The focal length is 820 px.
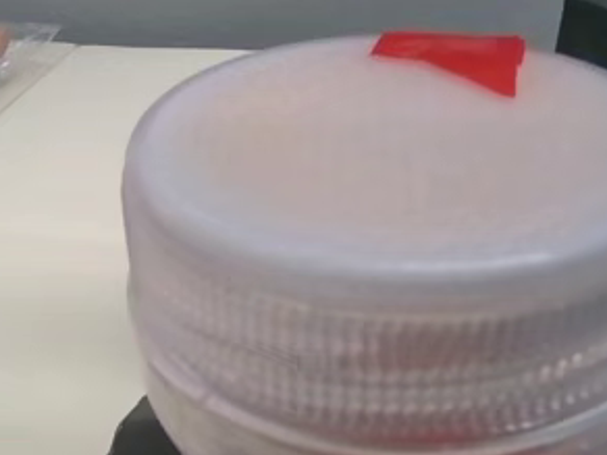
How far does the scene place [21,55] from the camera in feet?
2.140

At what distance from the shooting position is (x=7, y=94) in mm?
581

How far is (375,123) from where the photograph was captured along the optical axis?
6.3 cm

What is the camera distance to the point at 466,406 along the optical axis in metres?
0.052

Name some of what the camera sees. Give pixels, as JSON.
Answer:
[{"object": "white cap", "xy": [412, 225]}]

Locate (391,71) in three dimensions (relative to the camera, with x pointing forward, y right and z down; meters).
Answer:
(0.069, 0.007, -0.013)

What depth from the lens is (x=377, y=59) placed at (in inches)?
2.76

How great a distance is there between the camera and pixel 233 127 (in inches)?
2.46

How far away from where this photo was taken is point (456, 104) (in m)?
0.064

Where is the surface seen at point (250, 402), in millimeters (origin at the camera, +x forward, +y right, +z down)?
(53, -4, 12)

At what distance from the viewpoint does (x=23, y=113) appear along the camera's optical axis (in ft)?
1.818
